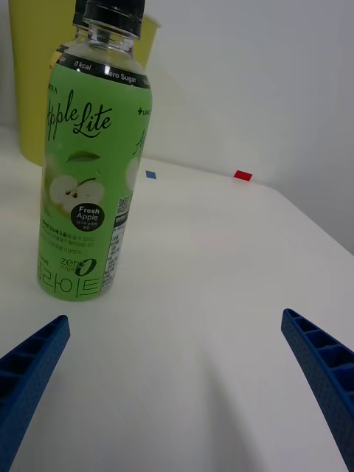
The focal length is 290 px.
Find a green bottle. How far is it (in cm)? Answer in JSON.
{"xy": [92, 170], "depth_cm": 17.5}
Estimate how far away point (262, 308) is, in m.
0.295
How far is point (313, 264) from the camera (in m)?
0.418
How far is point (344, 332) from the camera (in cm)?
29.9
